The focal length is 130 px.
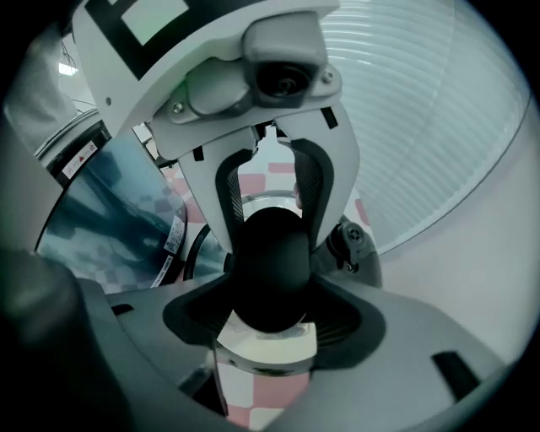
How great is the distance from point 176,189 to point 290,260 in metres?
0.32

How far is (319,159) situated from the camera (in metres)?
0.09

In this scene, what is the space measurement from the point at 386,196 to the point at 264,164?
0.34m

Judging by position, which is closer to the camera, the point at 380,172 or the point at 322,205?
the point at 322,205

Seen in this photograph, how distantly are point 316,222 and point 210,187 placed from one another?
0.297ft

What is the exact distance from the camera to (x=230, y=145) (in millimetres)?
75

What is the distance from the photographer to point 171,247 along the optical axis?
0.479 ft

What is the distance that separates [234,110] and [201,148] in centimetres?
3.6

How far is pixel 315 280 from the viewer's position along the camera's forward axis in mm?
72

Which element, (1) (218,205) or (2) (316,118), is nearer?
(2) (316,118)

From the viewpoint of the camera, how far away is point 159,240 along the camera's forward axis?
0.416ft

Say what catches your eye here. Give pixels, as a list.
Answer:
- lid (266, 351)

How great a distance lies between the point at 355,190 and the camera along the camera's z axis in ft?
0.82

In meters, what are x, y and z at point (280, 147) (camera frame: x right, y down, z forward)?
(0.029, -0.196, 0.354)

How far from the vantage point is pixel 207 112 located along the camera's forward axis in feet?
0.18

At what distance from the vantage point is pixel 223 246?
110 mm

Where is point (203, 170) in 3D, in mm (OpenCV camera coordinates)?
(-47, -30, 81)

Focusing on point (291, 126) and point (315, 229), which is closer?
point (291, 126)
